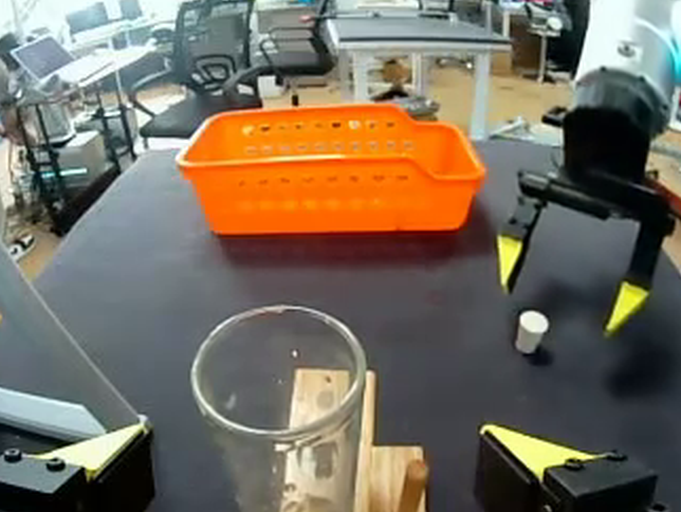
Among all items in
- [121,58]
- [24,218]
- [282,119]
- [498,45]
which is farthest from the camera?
[24,218]

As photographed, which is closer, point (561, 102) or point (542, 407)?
point (542, 407)

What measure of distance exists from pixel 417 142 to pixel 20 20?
297.8cm

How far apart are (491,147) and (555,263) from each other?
10.87 inches

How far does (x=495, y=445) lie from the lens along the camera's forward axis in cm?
8.5

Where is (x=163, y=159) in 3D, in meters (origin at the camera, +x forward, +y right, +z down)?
(0.634, -0.266, -0.148)

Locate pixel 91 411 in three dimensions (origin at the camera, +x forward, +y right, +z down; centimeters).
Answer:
(22.3, -14.4, 9.1)

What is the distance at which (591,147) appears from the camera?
284 millimetres

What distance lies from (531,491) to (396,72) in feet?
12.951

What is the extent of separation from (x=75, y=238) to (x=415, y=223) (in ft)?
1.270

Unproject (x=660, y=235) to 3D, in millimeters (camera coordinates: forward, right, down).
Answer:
(267, 234, -16)

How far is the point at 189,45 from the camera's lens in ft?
6.488

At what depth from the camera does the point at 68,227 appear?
6.489 feet

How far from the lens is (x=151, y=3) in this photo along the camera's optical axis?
4303 millimetres

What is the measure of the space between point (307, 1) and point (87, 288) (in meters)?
3.849

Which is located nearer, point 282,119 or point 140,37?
point 282,119

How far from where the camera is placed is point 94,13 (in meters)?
4.267

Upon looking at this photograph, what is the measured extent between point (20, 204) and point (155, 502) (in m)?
2.837

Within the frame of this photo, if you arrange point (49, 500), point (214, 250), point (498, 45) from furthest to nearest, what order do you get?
point (498, 45) → point (214, 250) → point (49, 500)

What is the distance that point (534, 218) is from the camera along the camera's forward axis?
0.324 m

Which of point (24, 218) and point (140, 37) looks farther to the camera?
point (140, 37)

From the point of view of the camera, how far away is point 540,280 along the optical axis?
381mm

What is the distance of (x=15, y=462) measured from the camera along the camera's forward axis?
0.067 m
